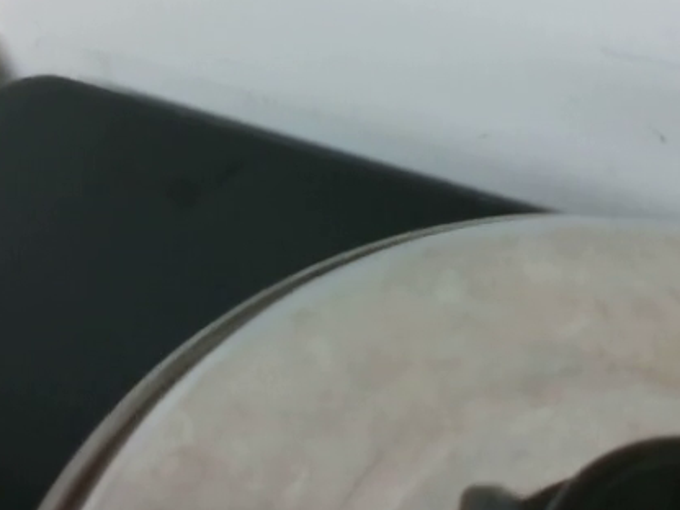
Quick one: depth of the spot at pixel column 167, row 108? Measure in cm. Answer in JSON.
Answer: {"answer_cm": 37.7}
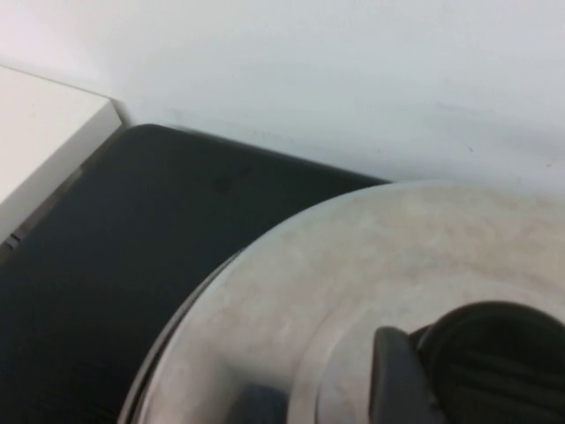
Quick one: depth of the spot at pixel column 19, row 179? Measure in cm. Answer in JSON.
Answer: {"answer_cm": 37.0}
